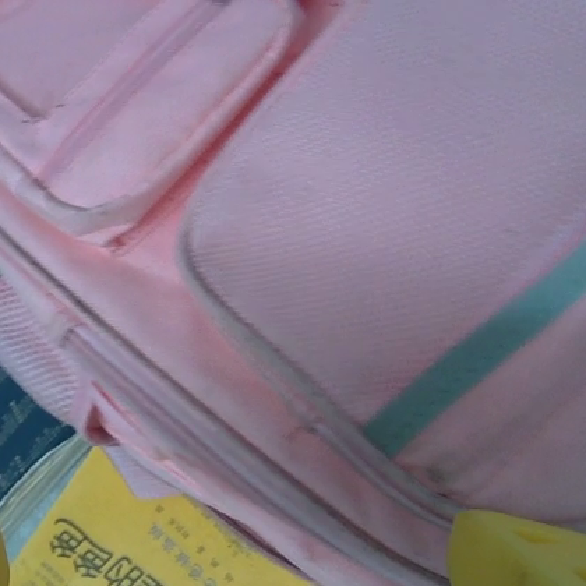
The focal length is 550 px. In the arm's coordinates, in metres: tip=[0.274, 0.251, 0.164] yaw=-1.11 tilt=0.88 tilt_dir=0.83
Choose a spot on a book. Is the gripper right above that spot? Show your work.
Book: pixel (126, 582)
Going straight down, the gripper lands at: (311, 540)
Error right in the picture ~ -0.107 m
Error up in the picture ~ -0.016 m
Picture right, in the arm's axes = (cos(yaw), sin(yaw)) = (cos(-1.11), sin(-1.11)) = (0.445, -0.896)
Picture up, in the arm's axes = (-sin(yaw), cos(yaw)) = (0.896, 0.445)
Move = error right * picture right + error up * picture up = -0.107 * (0.445, -0.896) + (-0.016) * (0.896, 0.445) = (-0.062, 0.089) m
New position = tip + move = (0.274, 0.251) + (-0.062, 0.089) = (0.212, 0.340) m
Distance to move = sqrt((-0.062)**2 + 0.089**2) = 0.108 m
Lined up (within 0.02 m)? 0.108 >= 0.02, so no
